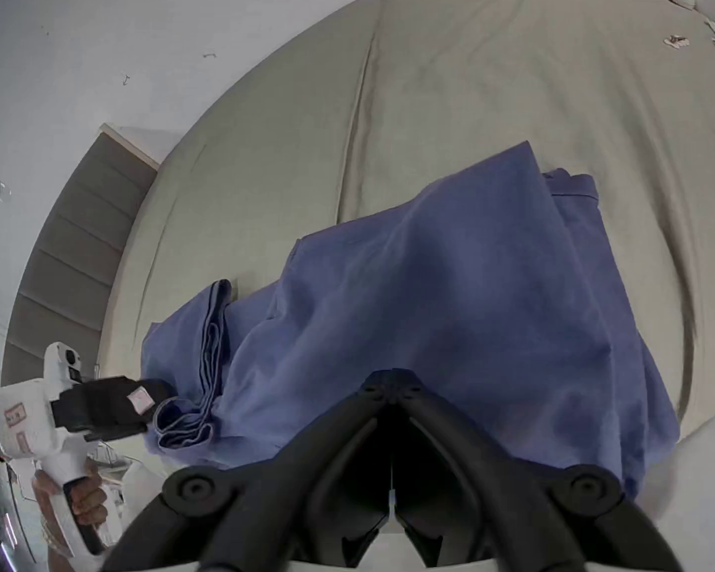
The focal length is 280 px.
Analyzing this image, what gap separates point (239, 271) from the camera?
10.95 inches

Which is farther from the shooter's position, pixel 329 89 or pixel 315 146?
pixel 329 89

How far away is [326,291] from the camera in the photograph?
178 millimetres

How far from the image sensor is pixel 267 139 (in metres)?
0.370

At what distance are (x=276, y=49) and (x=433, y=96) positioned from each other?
3.059ft

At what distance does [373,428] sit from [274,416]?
0.422 feet

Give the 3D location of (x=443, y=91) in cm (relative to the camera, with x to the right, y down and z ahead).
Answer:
(7.8, -18.1, 21.4)

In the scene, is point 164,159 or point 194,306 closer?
point 194,306

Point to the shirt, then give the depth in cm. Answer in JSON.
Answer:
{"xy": [453, 287], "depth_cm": 12.0}

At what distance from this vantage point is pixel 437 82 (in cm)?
22.4

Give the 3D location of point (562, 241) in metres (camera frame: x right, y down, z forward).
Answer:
(0.079, -0.016, 0.090)

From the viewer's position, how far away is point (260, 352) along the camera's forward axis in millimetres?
208

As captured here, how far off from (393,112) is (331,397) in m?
0.250

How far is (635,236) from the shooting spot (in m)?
0.101

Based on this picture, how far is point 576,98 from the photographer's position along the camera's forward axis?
139 millimetres

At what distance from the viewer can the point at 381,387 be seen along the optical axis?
0.094 meters

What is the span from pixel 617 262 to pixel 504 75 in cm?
19.7

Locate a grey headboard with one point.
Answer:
(80,236)

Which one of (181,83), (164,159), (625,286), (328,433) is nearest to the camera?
(328,433)
